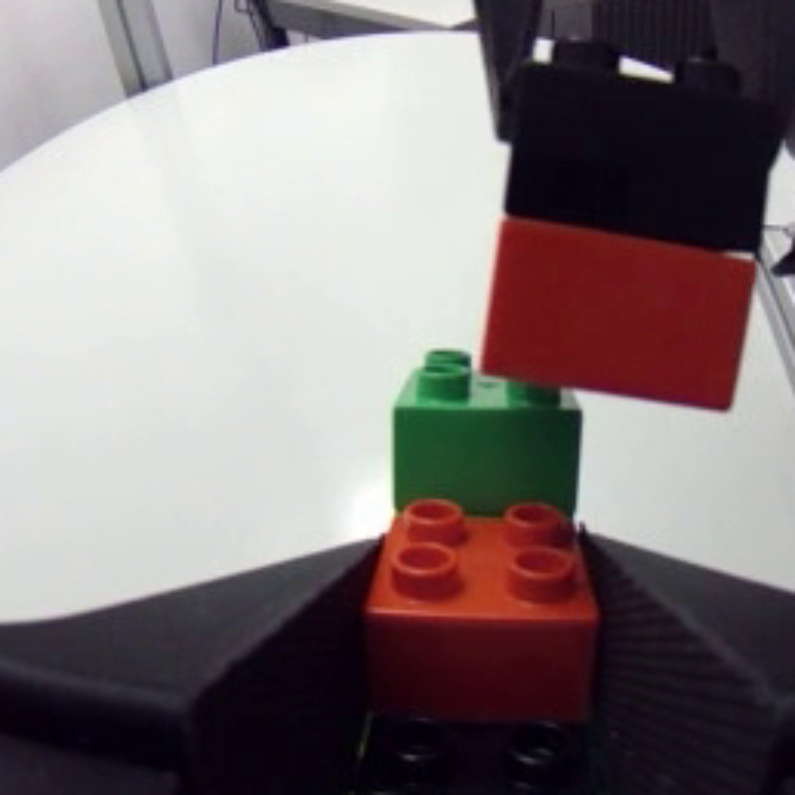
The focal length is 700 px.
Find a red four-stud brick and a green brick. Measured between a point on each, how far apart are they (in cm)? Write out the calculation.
Red four-stud brick: pixel (482, 571), depth ≈ 9.7 cm
Green brick: pixel (485, 426), depth ≈ 11.5 cm
Gap in the image plane ≈ 1.9 cm
Depth gap = 11.5 - 9.7 = 1.8 cm
Straight-line distance = √(gap in the image plane² + depth gap²) = √(1.9² + 1.8²) = 2.6 cm
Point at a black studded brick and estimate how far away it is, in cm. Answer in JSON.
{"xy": [482, 787], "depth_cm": 7.7}
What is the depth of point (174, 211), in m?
0.57
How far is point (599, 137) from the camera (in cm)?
7.2
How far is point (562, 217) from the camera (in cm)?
7.3
